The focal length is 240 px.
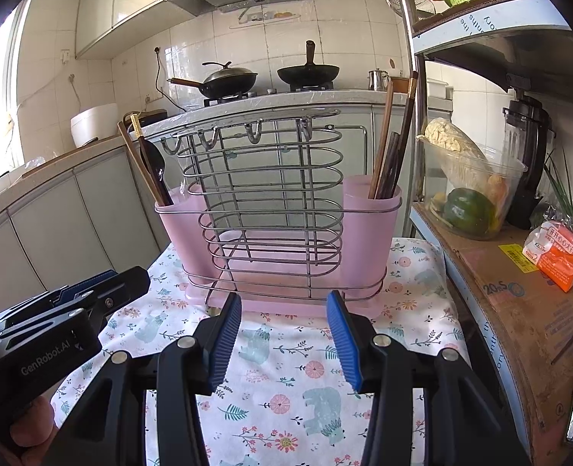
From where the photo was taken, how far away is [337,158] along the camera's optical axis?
91.2 cm

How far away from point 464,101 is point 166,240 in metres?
1.60

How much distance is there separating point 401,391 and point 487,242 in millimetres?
428

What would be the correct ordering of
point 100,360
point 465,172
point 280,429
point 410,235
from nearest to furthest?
point 280,429 → point 100,360 → point 465,172 → point 410,235

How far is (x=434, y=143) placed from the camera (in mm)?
377

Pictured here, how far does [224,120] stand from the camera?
0.86m

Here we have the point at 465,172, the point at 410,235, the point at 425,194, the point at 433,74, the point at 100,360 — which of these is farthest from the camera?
the point at 433,74

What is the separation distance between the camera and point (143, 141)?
237 mm

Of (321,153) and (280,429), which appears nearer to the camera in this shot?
(280,429)

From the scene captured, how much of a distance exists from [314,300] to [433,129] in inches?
16.01

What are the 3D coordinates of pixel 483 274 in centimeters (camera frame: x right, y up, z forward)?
(29.4, -6.0, 25.7)

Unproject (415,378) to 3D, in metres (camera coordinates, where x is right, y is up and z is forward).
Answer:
(0.045, -0.050, 0.061)

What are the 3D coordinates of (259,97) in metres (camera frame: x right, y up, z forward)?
(-0.104, 0.528, 0.809)

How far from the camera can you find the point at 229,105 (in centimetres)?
82.7

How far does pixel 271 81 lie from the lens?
123.5cm

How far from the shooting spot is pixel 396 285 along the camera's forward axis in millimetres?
308

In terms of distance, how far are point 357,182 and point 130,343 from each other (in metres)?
0.36

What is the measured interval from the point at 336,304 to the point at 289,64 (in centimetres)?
150.2

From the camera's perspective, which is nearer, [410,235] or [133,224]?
[410,235]

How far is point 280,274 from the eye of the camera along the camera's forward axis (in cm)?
29.1

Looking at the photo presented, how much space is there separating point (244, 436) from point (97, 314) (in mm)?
175

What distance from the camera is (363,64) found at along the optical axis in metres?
1.12

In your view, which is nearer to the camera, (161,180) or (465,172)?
(161,180)
